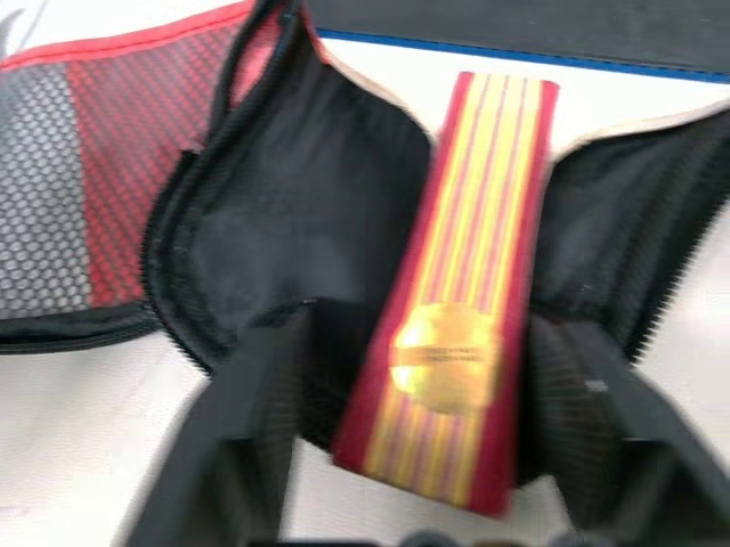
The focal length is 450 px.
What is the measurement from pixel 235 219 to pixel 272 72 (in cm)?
5.1

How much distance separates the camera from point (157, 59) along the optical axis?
170 mm

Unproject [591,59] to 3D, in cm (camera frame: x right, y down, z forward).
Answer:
(7.4, -6.9, 14.2)

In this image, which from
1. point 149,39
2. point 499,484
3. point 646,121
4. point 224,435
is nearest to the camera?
point 224,435

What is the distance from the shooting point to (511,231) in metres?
0.103

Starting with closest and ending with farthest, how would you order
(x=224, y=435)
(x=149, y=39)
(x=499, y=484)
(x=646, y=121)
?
(x=224, y=435) → (x=499, y=484) → (x=646, y=121) → (x=149, y=39)

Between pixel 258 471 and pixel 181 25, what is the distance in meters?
0.176

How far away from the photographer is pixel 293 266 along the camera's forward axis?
11.7 centimetres

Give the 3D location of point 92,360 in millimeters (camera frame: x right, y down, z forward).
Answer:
(-87, 28, 146)

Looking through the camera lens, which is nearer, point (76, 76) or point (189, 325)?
point (189, 325)

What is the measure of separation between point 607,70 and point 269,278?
0.122 m

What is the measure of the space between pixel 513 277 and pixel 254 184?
0.078m

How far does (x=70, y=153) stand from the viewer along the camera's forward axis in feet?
0.530

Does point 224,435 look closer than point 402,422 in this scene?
Yes

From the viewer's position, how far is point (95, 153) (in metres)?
0.159

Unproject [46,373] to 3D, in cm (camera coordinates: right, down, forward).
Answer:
(-10.3, 3.3, 14.8)

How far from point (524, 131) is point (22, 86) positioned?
0.194 m

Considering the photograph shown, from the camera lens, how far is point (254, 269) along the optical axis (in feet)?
0.385

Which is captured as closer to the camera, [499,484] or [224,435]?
[224,435]

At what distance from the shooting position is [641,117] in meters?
0.126

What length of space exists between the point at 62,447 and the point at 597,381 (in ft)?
0.496

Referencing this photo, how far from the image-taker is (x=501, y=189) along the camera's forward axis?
107mm

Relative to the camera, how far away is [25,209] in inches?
6.11
